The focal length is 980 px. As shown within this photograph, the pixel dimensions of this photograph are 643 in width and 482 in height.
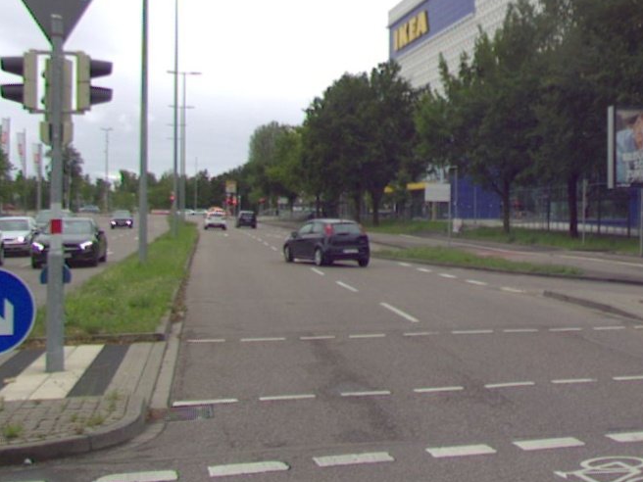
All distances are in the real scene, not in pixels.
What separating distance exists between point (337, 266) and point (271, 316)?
554 inches

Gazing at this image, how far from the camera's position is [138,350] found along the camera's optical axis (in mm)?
12019

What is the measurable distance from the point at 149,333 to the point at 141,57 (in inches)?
539

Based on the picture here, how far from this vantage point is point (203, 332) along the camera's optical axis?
13841 millimetres

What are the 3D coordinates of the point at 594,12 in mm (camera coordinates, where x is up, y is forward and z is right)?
(11134, 47230, 13685)

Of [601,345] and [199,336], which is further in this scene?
[199,336]

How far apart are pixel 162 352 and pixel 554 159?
39533 mm

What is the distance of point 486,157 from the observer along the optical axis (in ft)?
198

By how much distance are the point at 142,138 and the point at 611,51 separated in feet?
94.9

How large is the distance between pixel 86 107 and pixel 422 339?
511 cm

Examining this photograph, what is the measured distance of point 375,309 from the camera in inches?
673

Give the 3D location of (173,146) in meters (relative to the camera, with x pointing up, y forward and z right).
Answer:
(4.49, 48.76, -6.89)

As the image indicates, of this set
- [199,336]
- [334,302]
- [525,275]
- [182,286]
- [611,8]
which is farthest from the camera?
[611,8]

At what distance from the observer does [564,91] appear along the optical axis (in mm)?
45957

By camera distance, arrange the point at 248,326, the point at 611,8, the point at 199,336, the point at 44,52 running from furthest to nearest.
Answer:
the point at 611,8 → the point at 248,326 → the point at 199,336 → the point at 44,52

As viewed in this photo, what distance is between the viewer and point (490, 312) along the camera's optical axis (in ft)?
54.4

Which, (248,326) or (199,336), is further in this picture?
(248,326)

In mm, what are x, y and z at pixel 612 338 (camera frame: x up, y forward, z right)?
(-1285, 12813, 3917)

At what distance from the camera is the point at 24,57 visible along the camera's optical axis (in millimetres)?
10126

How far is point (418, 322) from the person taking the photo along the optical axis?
1468 centimetres

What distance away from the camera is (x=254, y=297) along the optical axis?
63.6ft

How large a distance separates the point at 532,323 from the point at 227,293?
7983 mm

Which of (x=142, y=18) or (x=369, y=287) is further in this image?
(x=142, y=18)
